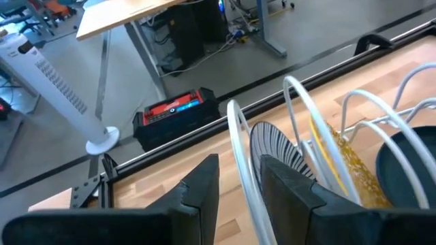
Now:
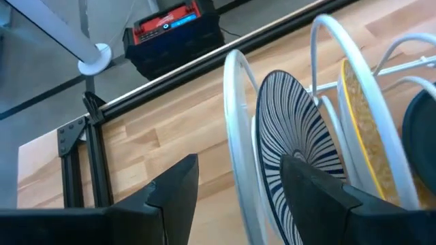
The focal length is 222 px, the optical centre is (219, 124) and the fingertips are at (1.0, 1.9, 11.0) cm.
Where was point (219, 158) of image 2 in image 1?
[224, 207]
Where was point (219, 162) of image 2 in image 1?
[223, 212]
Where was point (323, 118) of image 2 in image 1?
[307, 161]
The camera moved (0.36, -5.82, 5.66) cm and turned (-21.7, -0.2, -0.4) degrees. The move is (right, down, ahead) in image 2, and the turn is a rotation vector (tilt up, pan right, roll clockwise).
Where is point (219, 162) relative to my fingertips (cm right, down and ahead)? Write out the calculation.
In image 1: (223, 212)
Lens distortion: small
With the camera's turn undone = (223, 212) rotated by (21.7, 0.2, 0.4) degrees = (223, 124)
Parallax in y = 124 - 162 = -38 px
Pixels from centre = 124 - 124 = 0 px
Depth = (focal length * move down - pixels from centre * move ahead) / parallax = (222 * (-5.82) - 0 * 5.66) / (-38) = (-1292.04 - 0) / (-38) = -1292.04 / (-38) = 34.0 cm
Right of the camera = (x - centre x) * depth / focal length = (219 - 219) * 34.0 / 222 = 0.0 cm
Down from the camera = (y - centre y) * depth / focal length = (162 - 124) * 34.0 / 222 = 5.8 cm
Offset = (right, down, depth) - fingertips = (0.0, 5.8, 34.0) - (1.0, 1.9, 11.0) = (-1.0, 3.9, 23.0) cm
Is that point where the fingertips would close? no
